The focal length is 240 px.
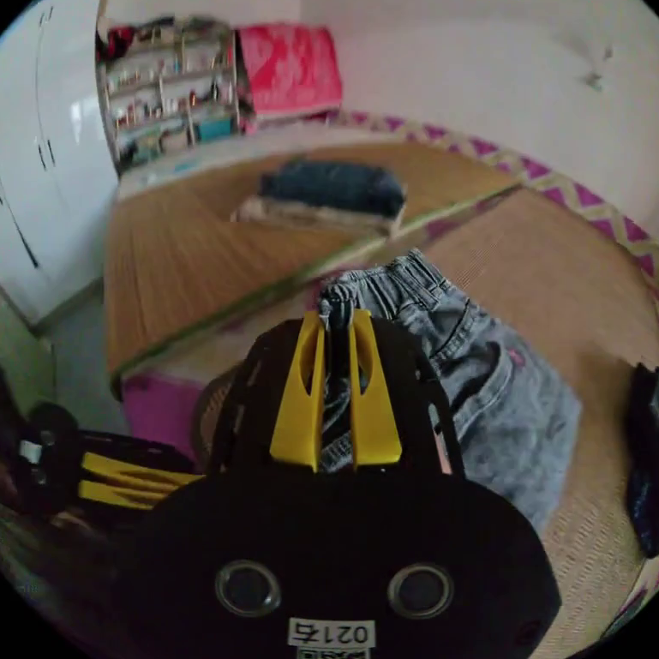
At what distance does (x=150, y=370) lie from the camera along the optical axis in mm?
319

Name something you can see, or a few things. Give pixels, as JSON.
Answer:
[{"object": "woven mat", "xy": [579, 296]}]

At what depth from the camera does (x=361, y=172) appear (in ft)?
1.810

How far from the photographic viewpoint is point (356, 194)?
0.531 m

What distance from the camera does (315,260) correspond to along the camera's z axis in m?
0.483

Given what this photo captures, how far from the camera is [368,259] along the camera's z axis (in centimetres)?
51.3

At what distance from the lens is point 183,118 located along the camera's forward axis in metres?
1.659

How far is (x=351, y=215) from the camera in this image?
551 mm

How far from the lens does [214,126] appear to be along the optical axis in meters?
1.837
